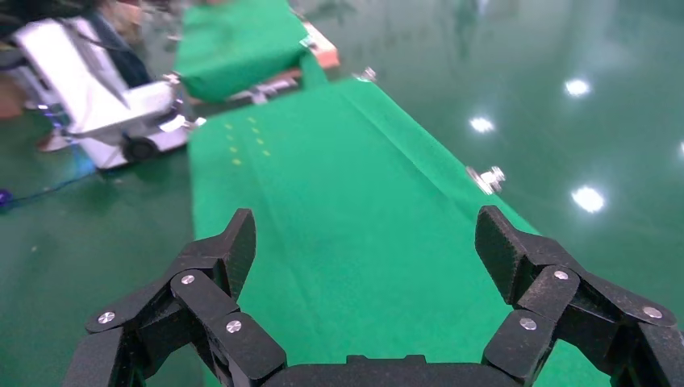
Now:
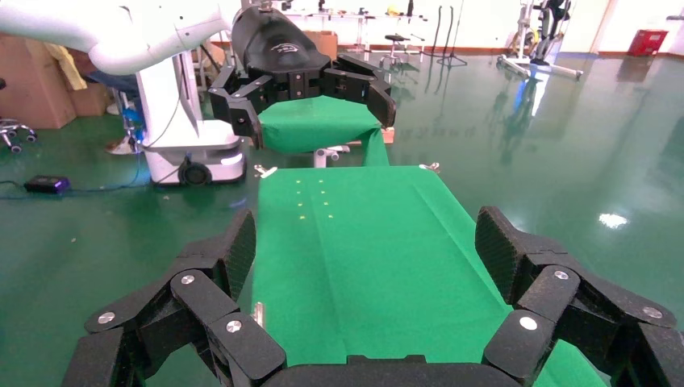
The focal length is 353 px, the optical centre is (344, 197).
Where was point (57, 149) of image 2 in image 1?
out of view
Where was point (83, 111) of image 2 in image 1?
[1, 113]
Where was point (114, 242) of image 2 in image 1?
[77, 239]
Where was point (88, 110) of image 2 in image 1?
[4, 110]
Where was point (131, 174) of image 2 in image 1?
[73, 167]
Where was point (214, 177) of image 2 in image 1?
[161, 147]
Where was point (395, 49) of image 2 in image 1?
out of view
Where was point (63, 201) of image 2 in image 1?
[11, 214]
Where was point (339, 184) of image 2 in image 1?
[272, 117]
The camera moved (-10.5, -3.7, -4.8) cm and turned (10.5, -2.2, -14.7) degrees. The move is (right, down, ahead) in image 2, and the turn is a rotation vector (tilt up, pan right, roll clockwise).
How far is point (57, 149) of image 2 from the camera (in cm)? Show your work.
In image 1: out of view, so can't triangulate
Estimated depth ≈ 226.6 cm
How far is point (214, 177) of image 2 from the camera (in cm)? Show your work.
In image 1: (161, 147)
Lens distortion: small
Corrected for the turn = (161, 147) rotated by (-10.5, 2.2, 14.7) degrees = (191, 170)
Disparity in x = 191 - 214 = -23 px
Pixels from centre = 191 - 344 = -153 px
Depth = (focal length * move right - pixels from centre * move ahead) / disparity = (353 * (-10.5) - (-153) * (-4.8)) / (-23) = (-3706.5 - 734.4) / (-23) = -4440.9 / (-23) = 193.1 cm
